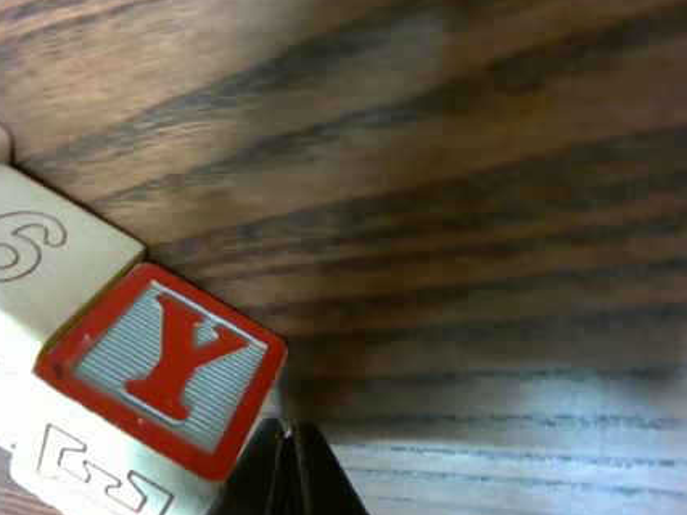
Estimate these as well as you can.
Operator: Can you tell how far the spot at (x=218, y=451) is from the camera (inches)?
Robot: 2.8 inches
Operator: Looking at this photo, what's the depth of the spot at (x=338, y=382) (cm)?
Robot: 9.1 centimeters
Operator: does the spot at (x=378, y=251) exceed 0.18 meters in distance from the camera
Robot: no
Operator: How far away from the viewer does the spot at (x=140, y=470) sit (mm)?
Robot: 70 millimeters
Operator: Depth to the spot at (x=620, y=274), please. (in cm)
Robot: 6.9 centimeters
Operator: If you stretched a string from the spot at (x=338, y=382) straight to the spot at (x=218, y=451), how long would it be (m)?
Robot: 0.026 meters
